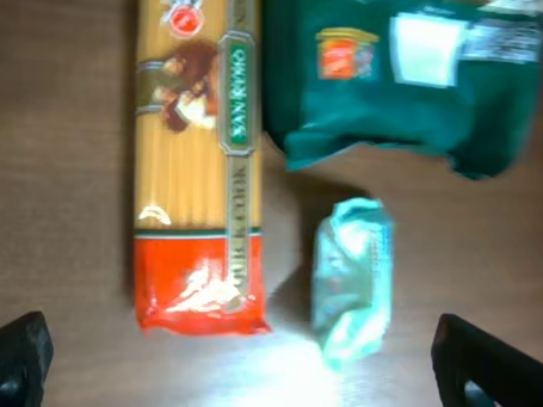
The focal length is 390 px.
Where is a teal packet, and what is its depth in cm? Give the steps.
Position in the image: (403, 55)
Endpoints: (263, 78), (541, 78)
Apparent size = 541 - 263 = 278 px
Real size: about 19.6 cm
Depth = focal length * real size / apparent size = 390 * 19.6 / 278 = 27.5 cm
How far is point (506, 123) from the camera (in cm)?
27.8
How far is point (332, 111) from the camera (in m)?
0.235
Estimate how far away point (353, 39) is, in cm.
23.4
